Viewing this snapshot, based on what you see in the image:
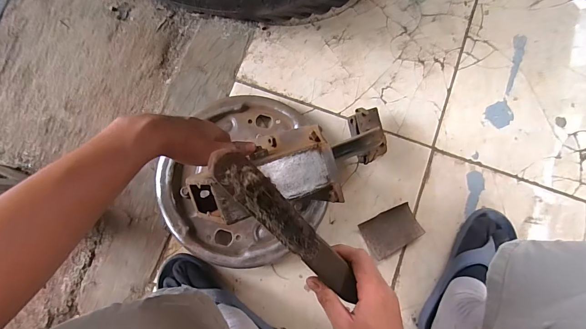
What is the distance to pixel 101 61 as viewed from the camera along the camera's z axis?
2.163ft

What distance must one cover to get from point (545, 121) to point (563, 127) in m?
0.037

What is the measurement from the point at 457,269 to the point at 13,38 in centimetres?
94.7

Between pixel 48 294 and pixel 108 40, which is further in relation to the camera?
pixel 108 40

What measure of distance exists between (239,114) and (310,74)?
0.528ft

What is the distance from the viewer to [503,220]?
58.6 cm

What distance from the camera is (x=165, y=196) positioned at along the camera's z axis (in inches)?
22.78

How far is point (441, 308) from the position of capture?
53.5 cm

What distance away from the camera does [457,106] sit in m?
0.637

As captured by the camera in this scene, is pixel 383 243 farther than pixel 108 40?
No

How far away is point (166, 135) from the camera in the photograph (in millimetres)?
327

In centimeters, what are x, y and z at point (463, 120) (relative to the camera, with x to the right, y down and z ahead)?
(32.9, -8.5, 63.5)

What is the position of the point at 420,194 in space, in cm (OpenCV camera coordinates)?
(23.9, 5.6, 61.7)

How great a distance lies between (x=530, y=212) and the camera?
0.609 m

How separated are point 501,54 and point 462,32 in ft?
0.282

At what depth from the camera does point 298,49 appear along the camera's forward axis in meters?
0.656

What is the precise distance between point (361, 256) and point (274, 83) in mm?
411

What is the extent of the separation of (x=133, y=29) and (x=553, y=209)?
2.896 ft

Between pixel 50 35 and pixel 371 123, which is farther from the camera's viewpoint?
pixel 50 35

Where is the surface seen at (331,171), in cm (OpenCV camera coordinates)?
(4.7, 0.9, 40.1)

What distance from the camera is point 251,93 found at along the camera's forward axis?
2.105 ft
